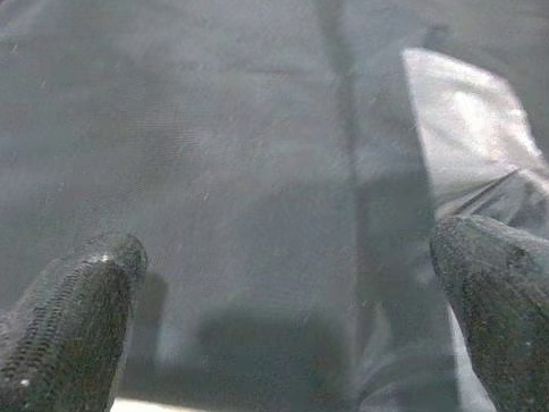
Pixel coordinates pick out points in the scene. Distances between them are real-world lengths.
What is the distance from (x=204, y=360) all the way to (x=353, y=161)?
0.304 ft

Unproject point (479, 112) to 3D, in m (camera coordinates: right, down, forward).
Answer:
(0.093, -0.042, 0.211)

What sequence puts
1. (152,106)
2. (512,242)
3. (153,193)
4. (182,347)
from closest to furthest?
(512,242), (182,347), (153,193), (152,106)

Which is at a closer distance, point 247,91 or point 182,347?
point 182,347

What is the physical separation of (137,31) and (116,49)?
0.063 ft

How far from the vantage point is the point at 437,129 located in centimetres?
19.9

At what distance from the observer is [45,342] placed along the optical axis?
6.4 centimetres

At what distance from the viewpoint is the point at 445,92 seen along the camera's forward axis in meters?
0.22

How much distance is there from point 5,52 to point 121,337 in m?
0.20

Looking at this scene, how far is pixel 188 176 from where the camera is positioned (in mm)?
175

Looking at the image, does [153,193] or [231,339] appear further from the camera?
[153,193]

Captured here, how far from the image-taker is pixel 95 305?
0.248ft

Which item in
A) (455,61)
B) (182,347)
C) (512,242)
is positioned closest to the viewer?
(512,242)

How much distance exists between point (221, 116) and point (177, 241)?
6.7 centimetres

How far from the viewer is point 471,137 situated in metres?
0.20

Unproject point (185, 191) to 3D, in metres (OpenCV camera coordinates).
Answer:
(-0.033, -0.005, 0.170)

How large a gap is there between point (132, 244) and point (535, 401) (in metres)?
0.08

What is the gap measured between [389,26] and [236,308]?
0.20 m

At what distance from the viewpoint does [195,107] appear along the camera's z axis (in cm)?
20.2

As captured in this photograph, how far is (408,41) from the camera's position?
253 mm

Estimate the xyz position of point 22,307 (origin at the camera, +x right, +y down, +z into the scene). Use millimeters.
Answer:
(-40, 16, 70)

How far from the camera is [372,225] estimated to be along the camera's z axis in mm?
163

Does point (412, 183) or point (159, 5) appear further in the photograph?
point (159, 5)
